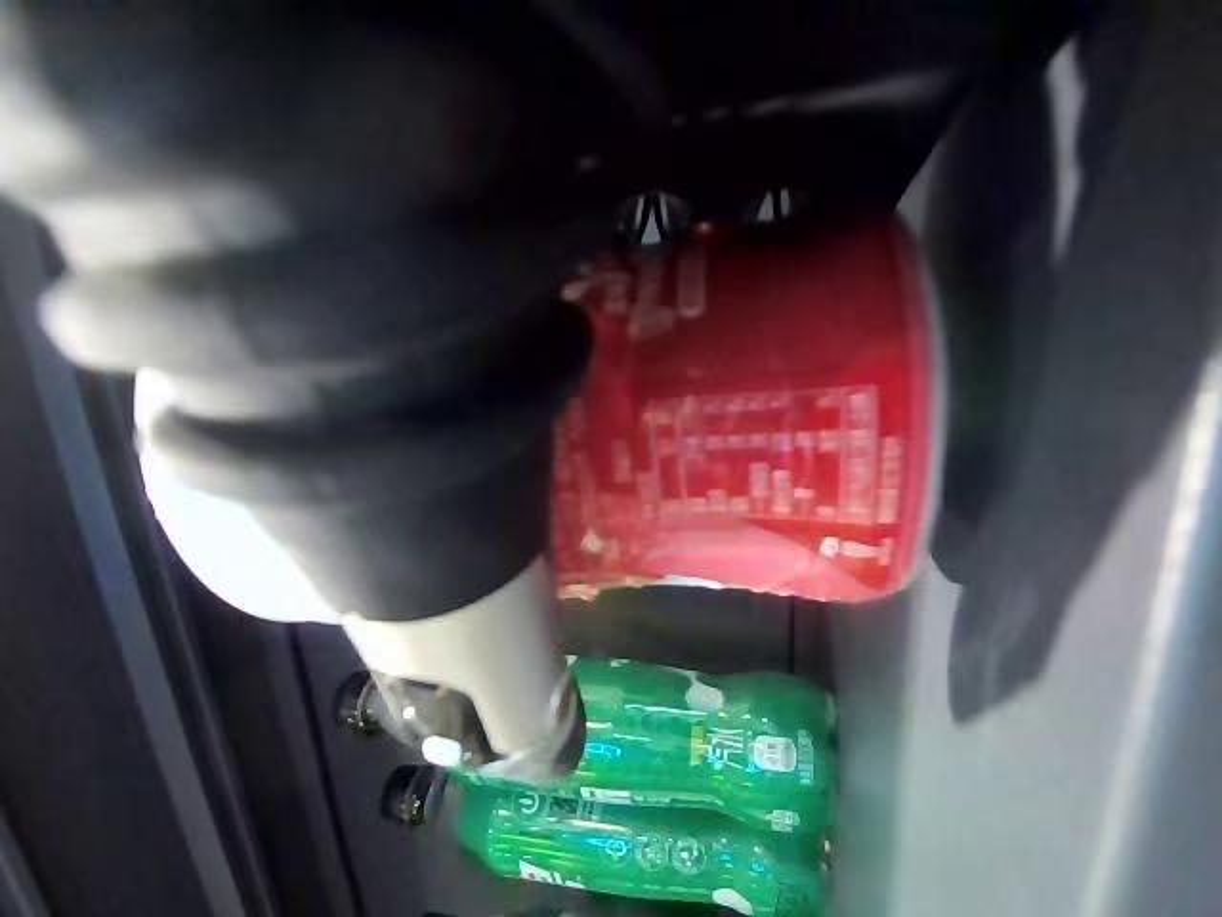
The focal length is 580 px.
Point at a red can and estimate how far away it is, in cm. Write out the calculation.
Position in the image: (753, 430)
Opposite edges: (745, 587), (753, 243)
Size in the image = √((753 − 745)² + (587 − 243)²) = 344 px
Physical size ≈ 5.2 cm
Distance from the camera = focal length × physical size ÷ size in the image = 580 × 5.2 ÷ 344 = 8.8 cm
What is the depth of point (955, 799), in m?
0.093
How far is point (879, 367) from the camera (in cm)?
7.6
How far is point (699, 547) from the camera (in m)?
0.087
